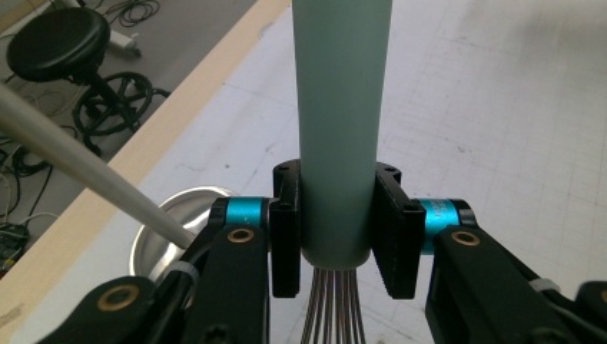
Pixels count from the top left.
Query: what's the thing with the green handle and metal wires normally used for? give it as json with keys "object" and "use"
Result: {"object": "whisk", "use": "beating or mixing food"}
Query: Kindly provide the distance between the green handle at column 341, row 129 and pixel column 53, row 35. (in centimetres)
Result: 126.0
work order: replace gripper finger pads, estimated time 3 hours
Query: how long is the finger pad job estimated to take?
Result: 3 hours
Query: Depth difference? pixel column 47, row 201 vs. pixel column 461, row 241. (in centimetres)
Result: 116.2
Query: Estimate how far from the lens the green handle at column 341, row 129 is. (in centimetres)
Result: 8.3
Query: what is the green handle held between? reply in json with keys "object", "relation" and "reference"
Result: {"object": "green handle", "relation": "between", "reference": "black gripper fingers"}
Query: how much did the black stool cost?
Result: can't tell from the photo
Query: Which of these two is further from the camera: pixel column 53, row 35, pixel column 337, row 102?
Result: pixel column 53, row 35
